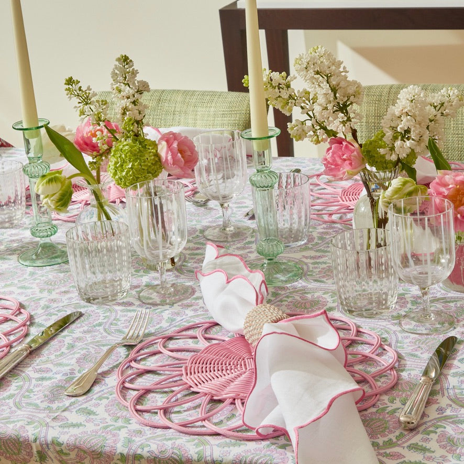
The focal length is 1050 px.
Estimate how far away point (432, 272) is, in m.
1.395
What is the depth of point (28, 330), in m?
1.522
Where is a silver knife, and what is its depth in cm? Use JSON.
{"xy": [426, 384], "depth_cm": 129.4}
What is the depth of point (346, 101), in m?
1.496
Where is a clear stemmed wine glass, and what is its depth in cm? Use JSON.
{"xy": [423, 255], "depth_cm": 139.6}
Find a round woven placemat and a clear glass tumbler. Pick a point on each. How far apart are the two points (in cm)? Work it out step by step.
Round woven placemat: at (225, 378), depth ≈ 134.4 cm
Clear glass tumbler: at (364, 272), depth ≈ 144.1 cm
Gap across the image ≈ 23.2 cm
Depth gap = 144.1 − 134.4 = 9.7 cm
Straight-line distance = √(gap across the image² + depth gap²) = √(23.2² + 9.7²) = 25.1 cm
